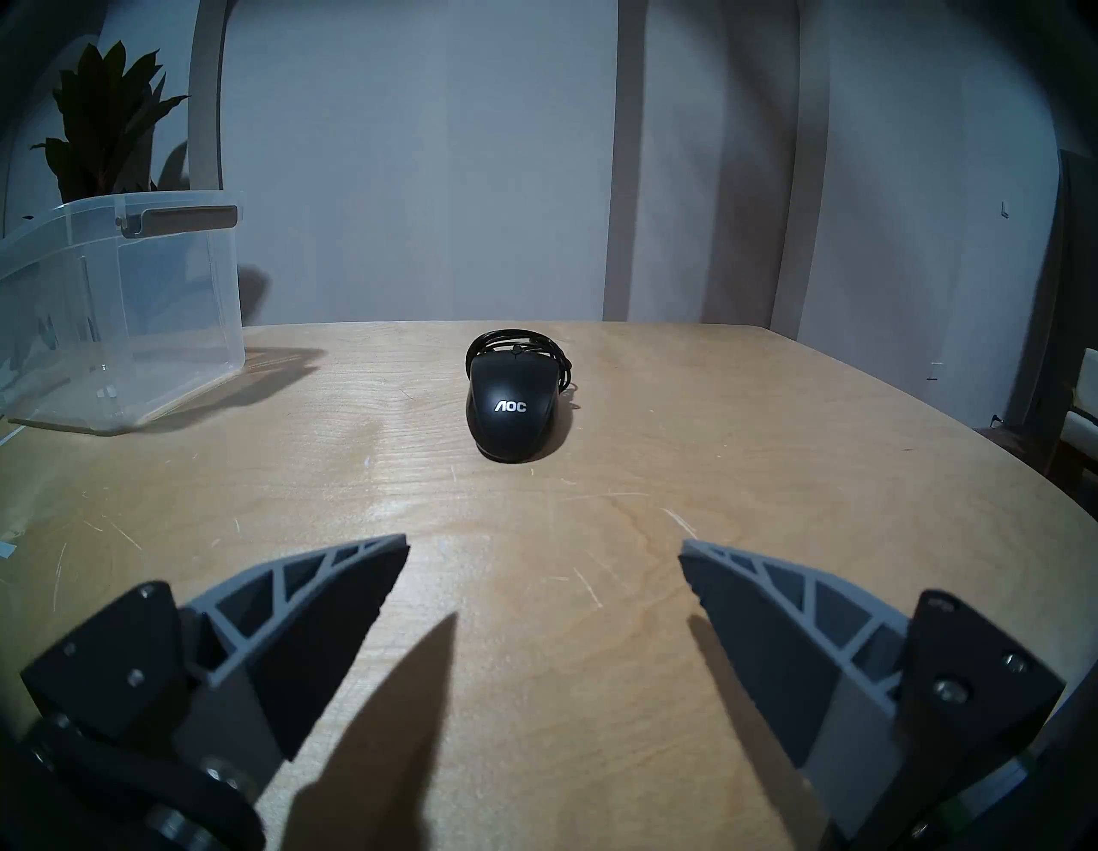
> What is the 3D position of the black mouse relative to the camera, given as x, y, z in mm with axes x right, y down, z forward?
(-14, -31, 252)
